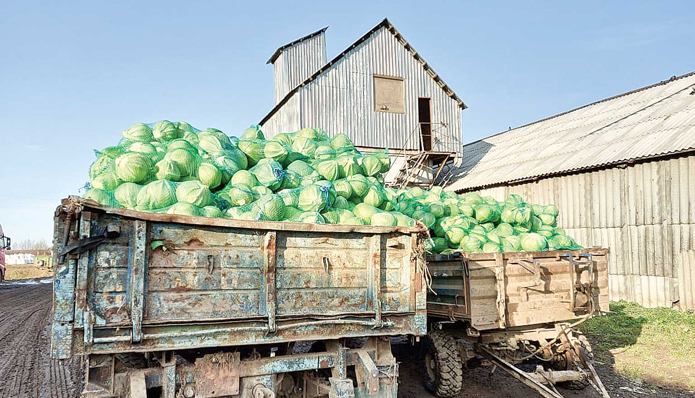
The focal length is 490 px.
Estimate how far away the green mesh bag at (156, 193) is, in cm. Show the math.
Edge pixels: (136, 196), (175, 196)
Physical size ~ 35.9 cm
Size in pixels = 175 - 136 = 39 px
Distance = focal length * physical size / size in pixels = 490 * 35.9 / 39 = 451.1 cm
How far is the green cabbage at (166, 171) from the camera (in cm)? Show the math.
Edge pixels: (155, 173), (180, 173)
Physical size ~ 24.3 cm
Size in pixels = 180 - 155 = 25 px
Distance = focal length * physical size / size in pixels = 490 * 24.3 / 25 = 476.3 cm
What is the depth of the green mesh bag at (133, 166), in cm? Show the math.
Edge pixels: (115, 168), (151, 168)
Physical size ~ 34.8 cm
Size in pixels = 151 - 115 = 36 px
Distance = focal length * physical size / size in pixels = 490 * 34.8 / 36 = 473.7 cm
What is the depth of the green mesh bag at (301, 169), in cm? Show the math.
Edge pixels: (288, 164), (313, 172)
Physical size ~ 30.3 cm
Size in pixels = sqrt((313 - 288)**2 + (172 - 164)**2) = 26 px
Distance = focal length * physical size / size in pixels = 490 * 30.3 / 26 = 571.0 cm
